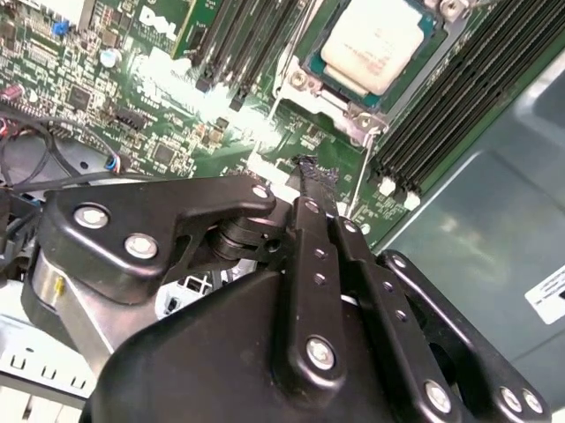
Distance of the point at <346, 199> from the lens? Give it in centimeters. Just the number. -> 24.2
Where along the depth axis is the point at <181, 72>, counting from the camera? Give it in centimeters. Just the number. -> 18.1
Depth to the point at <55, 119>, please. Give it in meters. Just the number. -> 0.215
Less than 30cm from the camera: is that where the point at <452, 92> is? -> Yes
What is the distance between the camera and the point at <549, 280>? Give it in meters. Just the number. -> 0.140
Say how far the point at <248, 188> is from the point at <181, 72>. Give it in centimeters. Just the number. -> 10.2
